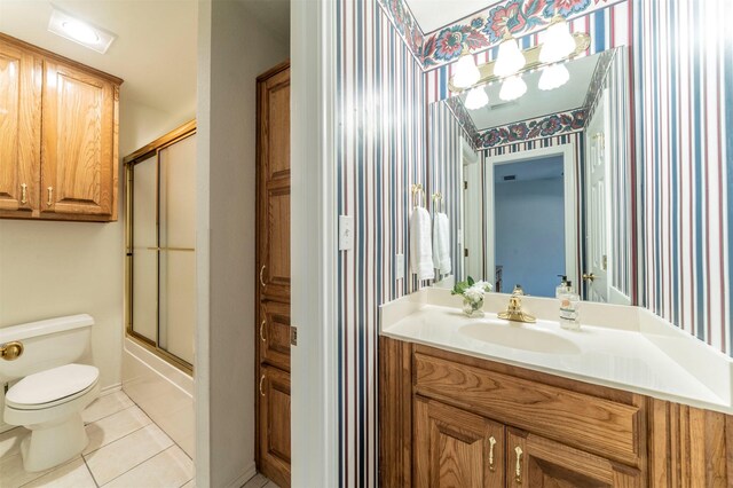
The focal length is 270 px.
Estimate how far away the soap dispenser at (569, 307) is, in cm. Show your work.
Edges: (567, 279), (568, 329)
True span ≈ 21.2 cm
Span in pixels = √((568 − 567)² + (329 − 279)²) = 50 px
Distance from the camera = focal length × true span ÷ span in pixels = 270 × 21.2 ÷ 50 = 114.5 cm
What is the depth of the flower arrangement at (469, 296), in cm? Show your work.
Edges: (481, 280), (468, 316)
True span ≈ 19.1 cm
Span in pixels = √((481 − 468)² + (316 − 280)²) = 38 px
Distance from the camera = focal length × true span ÷ span in pixels = 270 × 19.1 ÷ 38 = 135.7 cm
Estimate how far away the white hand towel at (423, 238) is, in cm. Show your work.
Edges: (419, 205), (422, 280)
True span ≈ 37.4 cm
Span in pixels = √((422 − 419)² + (280 − 205)²) = 75 px
Distance from the camera = focal length × true span ÷ span in pixels = 270 × 37.4 ÷ 75 = 134.6 cm
